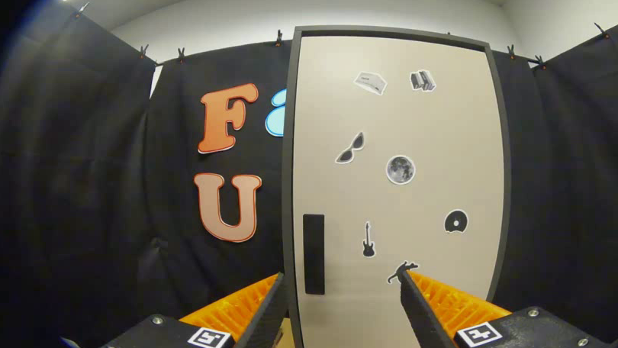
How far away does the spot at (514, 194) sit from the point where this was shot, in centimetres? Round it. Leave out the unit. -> 75
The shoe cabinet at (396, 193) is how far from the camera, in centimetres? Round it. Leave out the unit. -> 35
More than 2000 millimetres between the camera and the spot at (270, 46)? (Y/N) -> N
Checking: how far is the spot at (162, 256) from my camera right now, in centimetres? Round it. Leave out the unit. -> 90
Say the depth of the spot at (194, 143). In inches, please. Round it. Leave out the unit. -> 38
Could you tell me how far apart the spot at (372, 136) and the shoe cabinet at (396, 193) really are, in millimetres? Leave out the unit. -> 103
